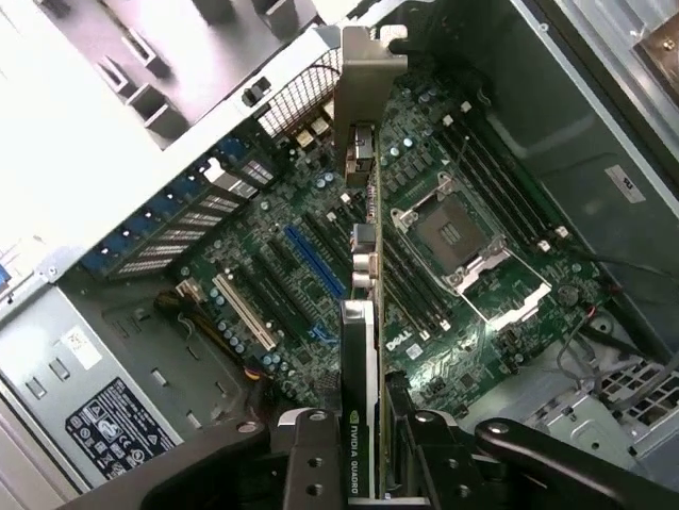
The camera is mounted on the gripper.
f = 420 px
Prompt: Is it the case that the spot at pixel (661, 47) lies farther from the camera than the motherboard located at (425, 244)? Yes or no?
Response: no

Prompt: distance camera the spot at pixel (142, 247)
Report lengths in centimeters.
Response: 30.3

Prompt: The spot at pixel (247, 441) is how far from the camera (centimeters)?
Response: 9.3

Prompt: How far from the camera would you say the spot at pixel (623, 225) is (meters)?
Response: 0.316

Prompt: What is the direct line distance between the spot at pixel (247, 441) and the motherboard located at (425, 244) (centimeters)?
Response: 32.6

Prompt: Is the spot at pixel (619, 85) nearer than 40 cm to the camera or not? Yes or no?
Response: yes

